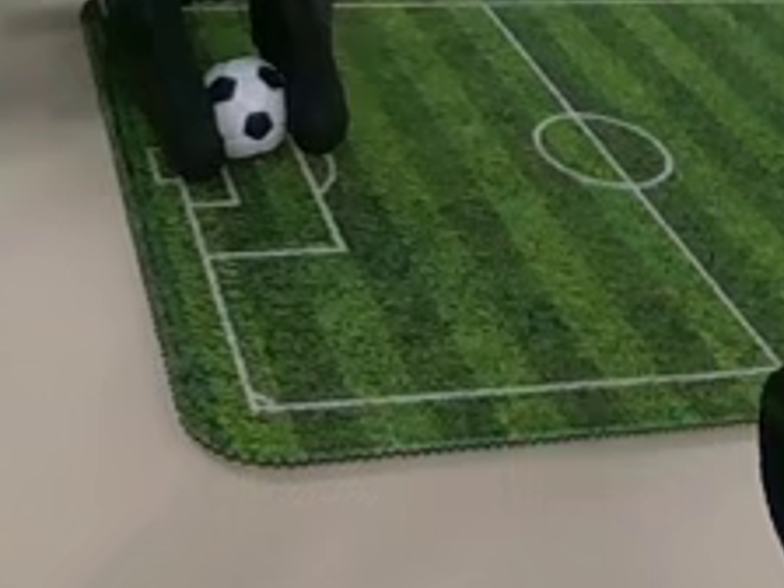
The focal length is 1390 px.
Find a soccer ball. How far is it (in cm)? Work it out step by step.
Position in the image: (246, 89)
Edge pixels: (239, 62), (262, 154)
Size in pixels = √((262 - 239)² + (154 - 62)²) = 95 px
True size ≈ 2.1 cm
Distance = focal length · true size / size in pixels = 1390 · 2.1 / 95 = 30.7 cm
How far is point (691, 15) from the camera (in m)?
0.404
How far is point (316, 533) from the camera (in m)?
0.223
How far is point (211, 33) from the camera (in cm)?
36.2
